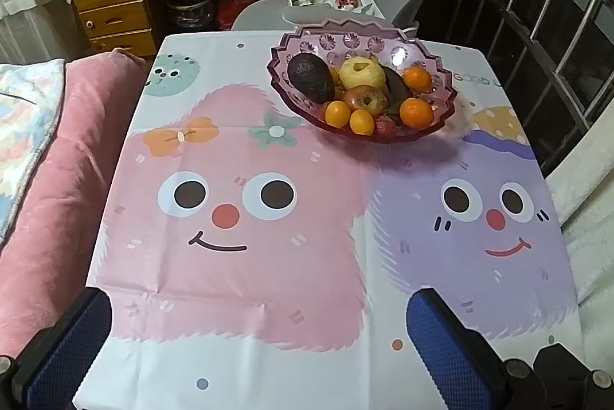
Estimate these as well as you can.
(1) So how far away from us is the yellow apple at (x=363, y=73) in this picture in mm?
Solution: About 470 millimeters.
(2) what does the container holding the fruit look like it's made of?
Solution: it looks like clear pinkish plastic or glass.
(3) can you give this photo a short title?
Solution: fruit on a cartoon-print tablecloth
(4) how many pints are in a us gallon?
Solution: 8 pints
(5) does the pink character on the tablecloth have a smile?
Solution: yes, it has a curved smiling mouth.
